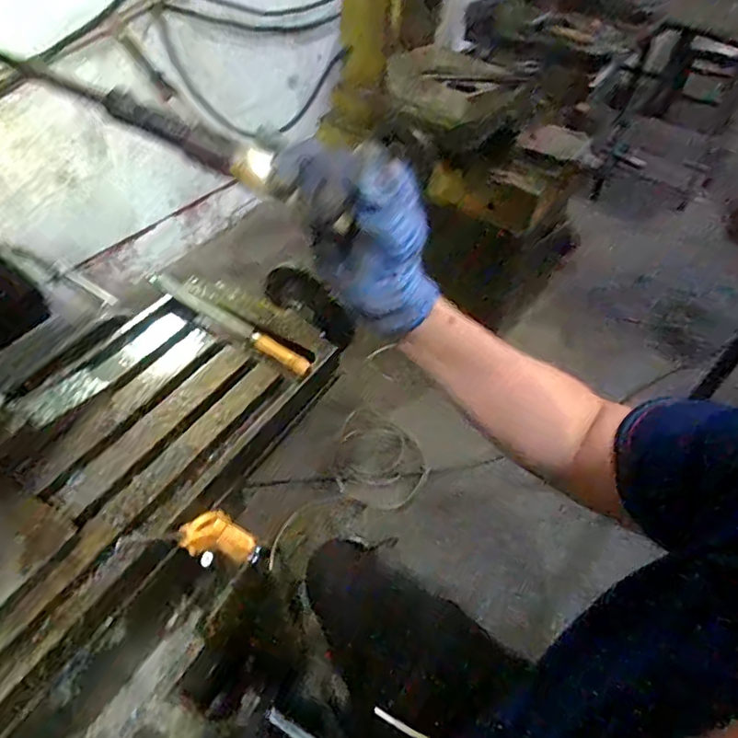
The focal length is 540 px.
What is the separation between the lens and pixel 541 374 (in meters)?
0.421

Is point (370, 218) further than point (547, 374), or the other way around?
point (547, 374)

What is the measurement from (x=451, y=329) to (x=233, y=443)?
299mm

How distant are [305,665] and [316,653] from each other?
0.016 meters

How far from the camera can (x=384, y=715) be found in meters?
0.536

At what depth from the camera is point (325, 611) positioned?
637 mm

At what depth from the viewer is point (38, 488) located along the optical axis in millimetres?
510

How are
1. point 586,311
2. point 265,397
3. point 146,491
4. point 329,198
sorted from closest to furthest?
1. point 329,198
2. point 586,311
3. point 146,491
4. point 265,397

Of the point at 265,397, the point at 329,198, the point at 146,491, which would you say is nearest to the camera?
the point at 329,198

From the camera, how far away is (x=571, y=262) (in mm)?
441

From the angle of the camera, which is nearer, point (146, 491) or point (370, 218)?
point (370, 218)

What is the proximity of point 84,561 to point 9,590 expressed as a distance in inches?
2.34

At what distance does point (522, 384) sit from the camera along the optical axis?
1.358 ft

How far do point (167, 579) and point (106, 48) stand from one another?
0.513m

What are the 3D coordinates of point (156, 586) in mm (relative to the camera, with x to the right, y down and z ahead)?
(-233, 239, 599)

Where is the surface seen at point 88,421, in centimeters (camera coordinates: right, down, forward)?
(-28.3, 5.3, 55.1)

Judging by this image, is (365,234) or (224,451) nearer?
(365,234)

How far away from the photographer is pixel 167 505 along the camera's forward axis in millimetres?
529

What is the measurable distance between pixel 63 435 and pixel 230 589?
25.0 centimetres

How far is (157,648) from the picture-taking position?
585 mm

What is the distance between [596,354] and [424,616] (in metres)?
0.356

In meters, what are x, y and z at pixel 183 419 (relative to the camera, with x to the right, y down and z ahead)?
(-0.198, 0.054, 0.583)

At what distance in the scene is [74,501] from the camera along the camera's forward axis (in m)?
0.510
